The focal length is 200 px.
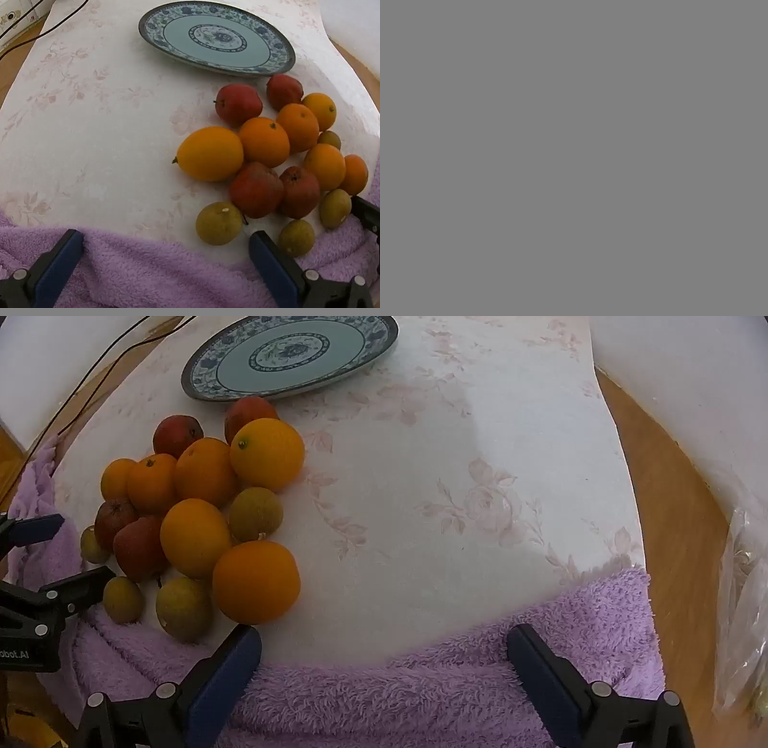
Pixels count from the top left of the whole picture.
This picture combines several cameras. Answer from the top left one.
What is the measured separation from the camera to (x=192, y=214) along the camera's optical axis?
115 mm

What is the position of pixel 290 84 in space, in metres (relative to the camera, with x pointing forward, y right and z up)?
(0.140, 0.082, 0.057)

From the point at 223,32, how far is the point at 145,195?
210 mm

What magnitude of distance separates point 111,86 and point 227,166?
11.9 cm

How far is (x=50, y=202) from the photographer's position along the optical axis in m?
0.11

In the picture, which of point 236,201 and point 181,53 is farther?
point 181,53

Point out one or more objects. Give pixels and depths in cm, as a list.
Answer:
- blue patterned plate (216, 37): 20.0 cm
- purple towel (141, 278): 8.2 cm

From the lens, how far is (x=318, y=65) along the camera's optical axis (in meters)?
0.22

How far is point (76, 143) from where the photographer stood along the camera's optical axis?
0.420 feet

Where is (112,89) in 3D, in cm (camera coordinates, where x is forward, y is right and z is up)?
(15.4, -6.5, 5.7)

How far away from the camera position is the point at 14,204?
0.10 m

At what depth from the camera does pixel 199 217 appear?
10.0 centimetres

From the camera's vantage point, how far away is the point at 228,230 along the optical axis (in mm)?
94

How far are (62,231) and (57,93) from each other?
12.7 cm

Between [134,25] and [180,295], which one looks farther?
[134,25]

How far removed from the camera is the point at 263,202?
98 millimetres

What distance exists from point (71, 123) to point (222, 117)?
115 millimetres
